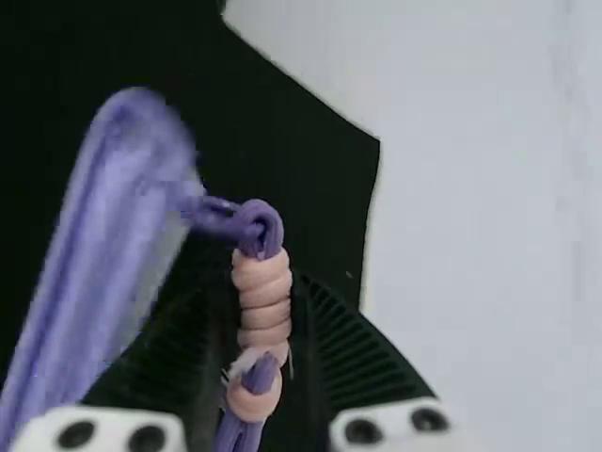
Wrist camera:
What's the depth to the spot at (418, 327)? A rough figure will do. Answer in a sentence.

The spot at (418, 327) lies at roughly 45 cm from the camera.

